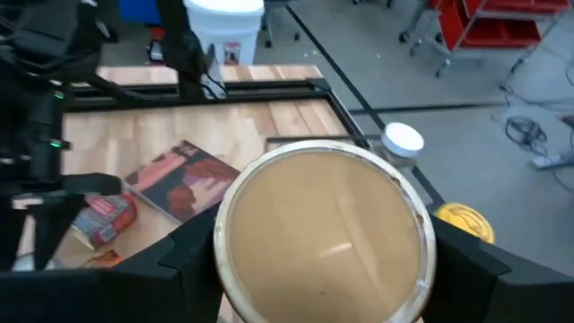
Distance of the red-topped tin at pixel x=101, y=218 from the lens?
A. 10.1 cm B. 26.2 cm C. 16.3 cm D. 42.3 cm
D

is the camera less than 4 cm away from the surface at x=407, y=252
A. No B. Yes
A

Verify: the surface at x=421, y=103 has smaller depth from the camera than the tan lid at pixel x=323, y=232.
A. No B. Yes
A

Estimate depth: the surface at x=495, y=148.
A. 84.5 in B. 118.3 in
A

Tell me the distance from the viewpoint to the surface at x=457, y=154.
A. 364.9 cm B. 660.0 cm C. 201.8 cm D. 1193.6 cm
C

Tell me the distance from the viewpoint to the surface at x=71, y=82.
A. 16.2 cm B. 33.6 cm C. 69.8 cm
B

